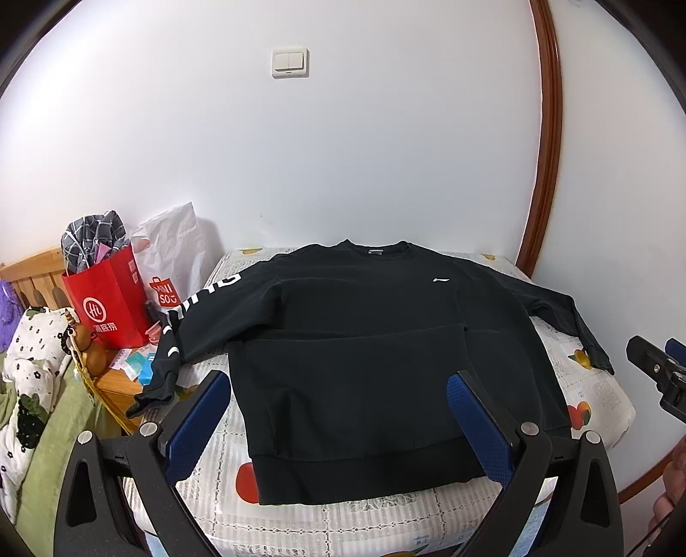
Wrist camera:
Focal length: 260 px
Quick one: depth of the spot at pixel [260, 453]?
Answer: 22.7 cm
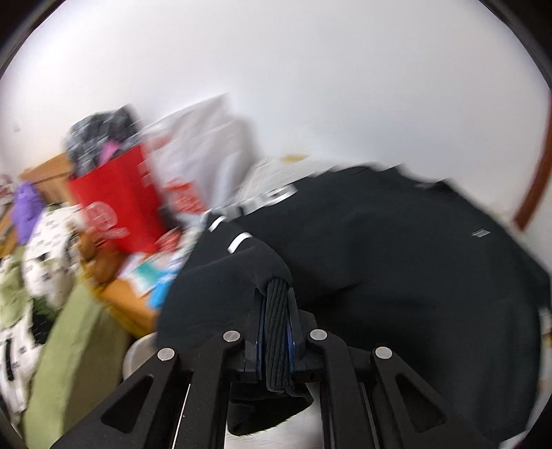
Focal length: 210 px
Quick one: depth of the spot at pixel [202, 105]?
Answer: 32.8 cm
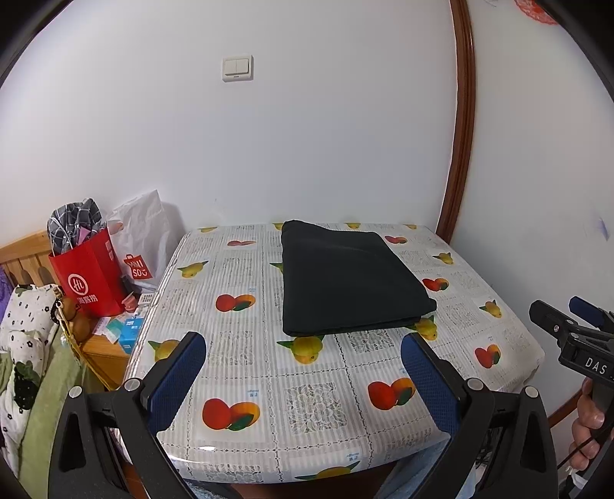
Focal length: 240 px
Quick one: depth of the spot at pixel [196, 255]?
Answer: 61.0 cm
